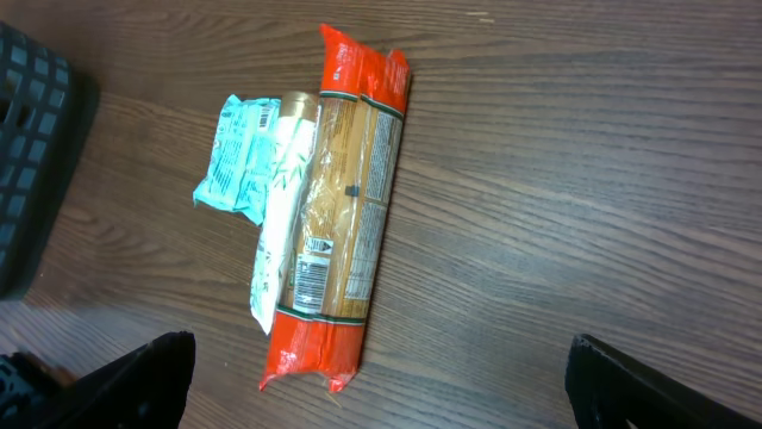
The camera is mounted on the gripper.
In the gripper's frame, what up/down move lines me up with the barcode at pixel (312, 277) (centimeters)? The up/down offset of the barcode at pixel (312, 277) from the tool axis, in the tool frame, is 10.2 cm down.
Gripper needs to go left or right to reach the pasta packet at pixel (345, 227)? Left, no doubt.
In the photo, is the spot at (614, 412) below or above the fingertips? In the photo, the spot at (614, 412) is below the fingertips.
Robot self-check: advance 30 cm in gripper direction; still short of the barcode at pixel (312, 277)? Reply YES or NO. NO
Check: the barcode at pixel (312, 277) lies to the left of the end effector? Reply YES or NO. YES
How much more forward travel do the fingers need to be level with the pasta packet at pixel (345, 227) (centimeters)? Around 21.0 cm to go.
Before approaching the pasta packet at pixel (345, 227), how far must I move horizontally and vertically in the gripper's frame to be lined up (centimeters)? The gripper should go 2.7 cm left and 7.0 cm down.
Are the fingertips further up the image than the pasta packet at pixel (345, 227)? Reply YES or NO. NO.
